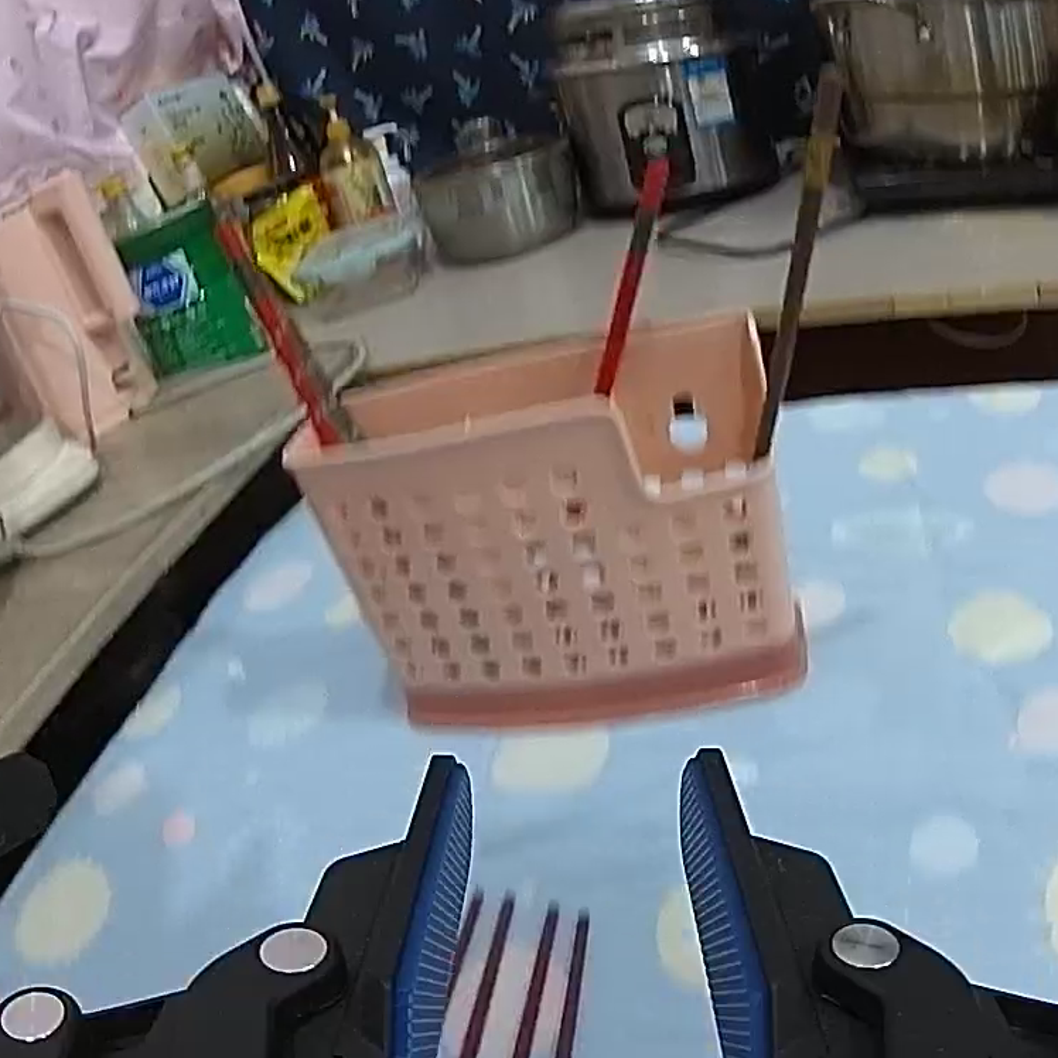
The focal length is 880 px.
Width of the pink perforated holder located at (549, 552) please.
The breadth of the pink perforated holder located at (549, 552) is about 178 mm.
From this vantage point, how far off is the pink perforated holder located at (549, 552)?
The range from the camera to the pink perforated holder located at (549, 552) is 331 mm.
